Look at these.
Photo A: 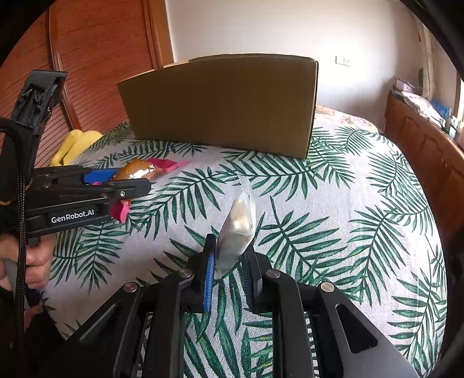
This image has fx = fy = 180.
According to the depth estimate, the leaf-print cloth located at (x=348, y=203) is 6.0in from the camera.
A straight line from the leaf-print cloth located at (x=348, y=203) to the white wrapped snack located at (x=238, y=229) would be 5.5in long.
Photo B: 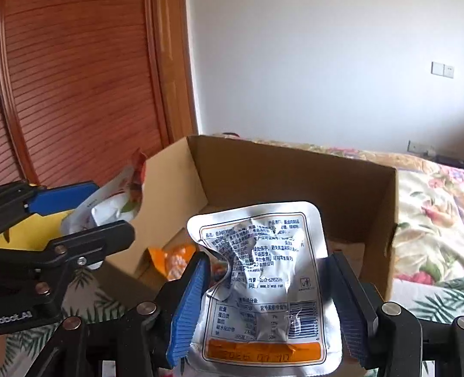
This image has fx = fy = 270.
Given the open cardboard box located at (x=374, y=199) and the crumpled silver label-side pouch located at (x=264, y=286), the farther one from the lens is the open cardboard box.
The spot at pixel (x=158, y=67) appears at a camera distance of 43.7in.
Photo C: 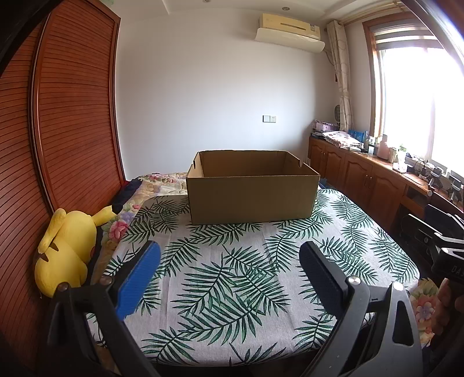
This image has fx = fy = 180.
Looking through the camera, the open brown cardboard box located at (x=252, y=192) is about 15.0in away.
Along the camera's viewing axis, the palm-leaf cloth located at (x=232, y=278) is 10.9in out.
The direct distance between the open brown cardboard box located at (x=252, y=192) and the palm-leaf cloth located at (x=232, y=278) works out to 7.3in.
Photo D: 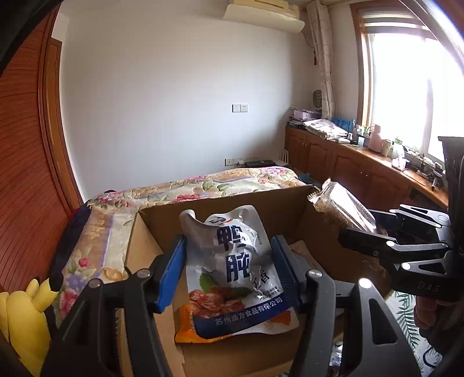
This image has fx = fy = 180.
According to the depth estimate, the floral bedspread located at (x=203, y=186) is 43.1in from the camera.
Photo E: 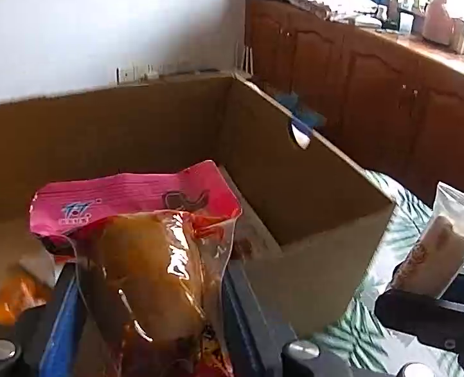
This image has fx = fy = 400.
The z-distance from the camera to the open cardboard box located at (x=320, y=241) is 8.1in.
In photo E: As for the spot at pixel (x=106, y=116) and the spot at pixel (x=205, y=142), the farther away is the spot at pixel (x=205, y=142).
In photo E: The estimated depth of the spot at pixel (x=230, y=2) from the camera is 79.6in.
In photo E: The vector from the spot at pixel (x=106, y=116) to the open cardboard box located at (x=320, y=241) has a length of 9.4in.
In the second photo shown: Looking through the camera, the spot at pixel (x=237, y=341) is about 3.8in away.
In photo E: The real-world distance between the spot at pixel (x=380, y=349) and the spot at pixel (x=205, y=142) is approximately 10.6in.
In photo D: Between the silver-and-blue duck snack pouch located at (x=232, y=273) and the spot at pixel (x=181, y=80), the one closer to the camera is the silver-and-blue duck snack pouch located at (x=232, y=273).
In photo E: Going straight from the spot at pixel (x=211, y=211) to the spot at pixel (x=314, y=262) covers 3.8in.
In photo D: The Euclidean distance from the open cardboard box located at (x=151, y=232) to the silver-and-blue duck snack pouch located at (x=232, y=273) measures 8.0in.
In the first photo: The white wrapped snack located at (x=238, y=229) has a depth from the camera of 3.2in.
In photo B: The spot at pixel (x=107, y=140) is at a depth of 38.3in.
